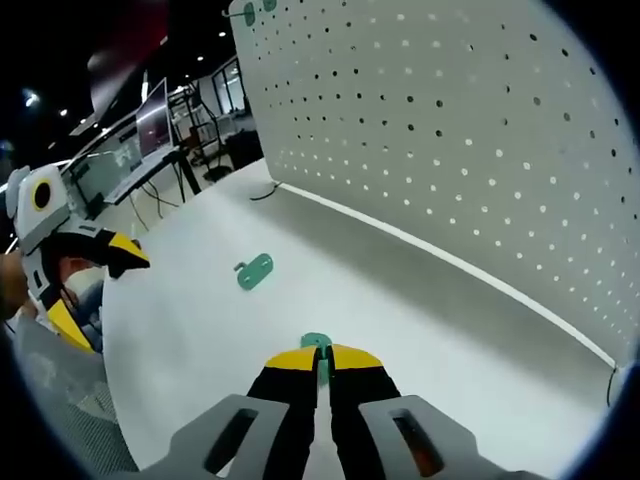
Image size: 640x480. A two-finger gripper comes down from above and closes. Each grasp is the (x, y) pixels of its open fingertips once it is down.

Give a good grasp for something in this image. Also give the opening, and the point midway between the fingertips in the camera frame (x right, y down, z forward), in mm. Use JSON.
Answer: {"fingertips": [[236, 291], [278, 258]], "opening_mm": 59, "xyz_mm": [-70, 29, 217]}

